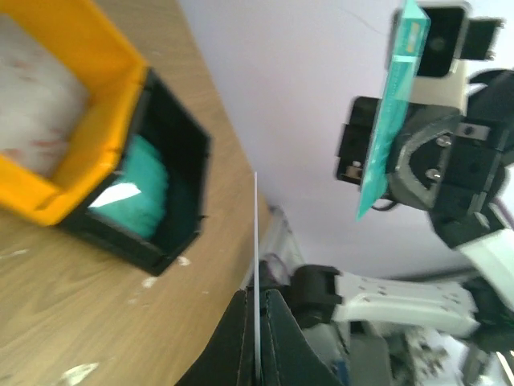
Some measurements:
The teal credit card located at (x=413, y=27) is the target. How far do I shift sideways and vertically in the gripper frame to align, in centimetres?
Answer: Right by 6.0 centimetres, then up by 7.9 centimetres
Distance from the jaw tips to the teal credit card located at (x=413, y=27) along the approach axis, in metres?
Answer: About 0.065 metres
